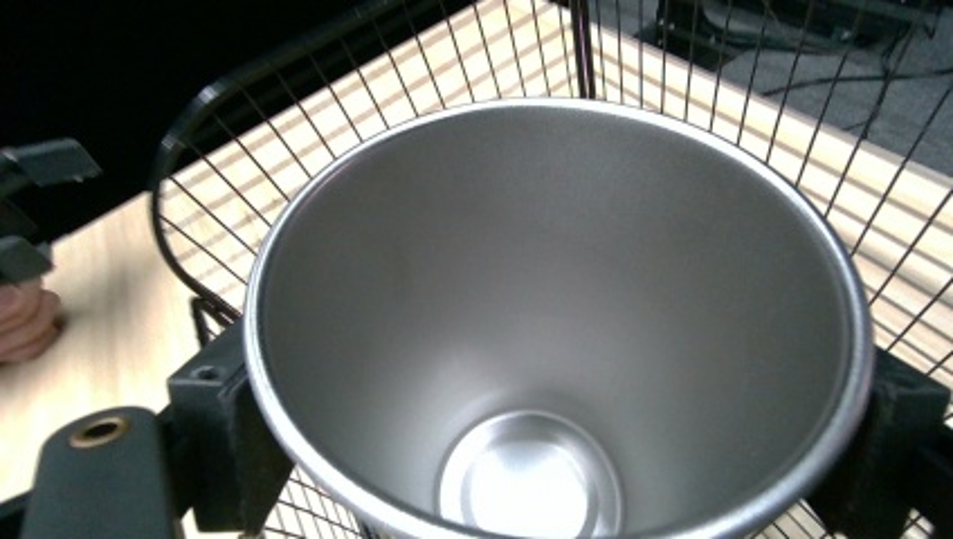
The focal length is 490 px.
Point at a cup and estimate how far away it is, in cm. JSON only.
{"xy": [529, 337], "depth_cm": 12.3}
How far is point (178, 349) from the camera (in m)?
0.32
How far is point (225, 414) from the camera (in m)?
0.06
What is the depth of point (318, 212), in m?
0.08
